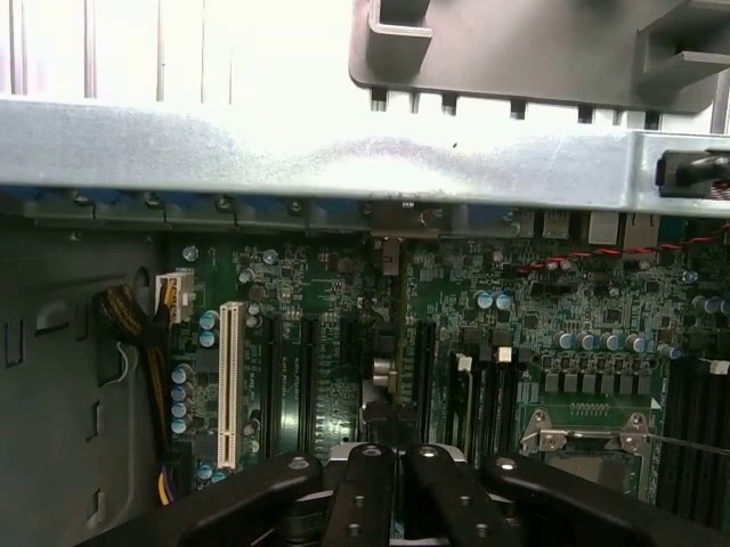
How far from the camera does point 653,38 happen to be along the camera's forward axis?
24.2 centimetres

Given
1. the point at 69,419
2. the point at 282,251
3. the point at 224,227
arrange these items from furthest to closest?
the point at 282,251
the point at 69,419
the point at 224,227

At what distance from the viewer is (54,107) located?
86 millimetres

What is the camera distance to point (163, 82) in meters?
0.245

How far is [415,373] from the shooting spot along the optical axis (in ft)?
0.808

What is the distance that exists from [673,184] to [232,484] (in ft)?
0.360

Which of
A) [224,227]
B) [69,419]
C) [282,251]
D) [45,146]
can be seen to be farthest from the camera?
[282,251]

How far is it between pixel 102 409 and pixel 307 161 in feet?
0.537

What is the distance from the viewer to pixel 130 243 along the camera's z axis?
0.209m

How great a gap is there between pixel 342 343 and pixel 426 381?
0.050m

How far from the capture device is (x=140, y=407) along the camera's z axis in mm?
227

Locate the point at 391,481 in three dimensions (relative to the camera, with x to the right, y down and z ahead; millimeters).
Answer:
(6, 43, 96)

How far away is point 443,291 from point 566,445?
0.370ft

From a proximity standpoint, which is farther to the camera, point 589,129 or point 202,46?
point 202,46

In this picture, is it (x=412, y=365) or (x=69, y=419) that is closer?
(x=69, y=419)

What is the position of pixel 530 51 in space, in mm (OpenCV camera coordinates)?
(94, -128, 250)

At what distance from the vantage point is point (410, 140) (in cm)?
8.9

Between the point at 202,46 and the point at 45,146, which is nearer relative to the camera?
the point at 45,146

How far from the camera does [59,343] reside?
162 millimetres

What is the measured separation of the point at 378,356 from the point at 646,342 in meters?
0.164

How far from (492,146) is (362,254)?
0.157 meters

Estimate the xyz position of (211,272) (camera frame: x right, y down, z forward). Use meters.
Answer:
(-0.082, -0.003, 0.241)

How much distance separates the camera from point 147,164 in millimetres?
87
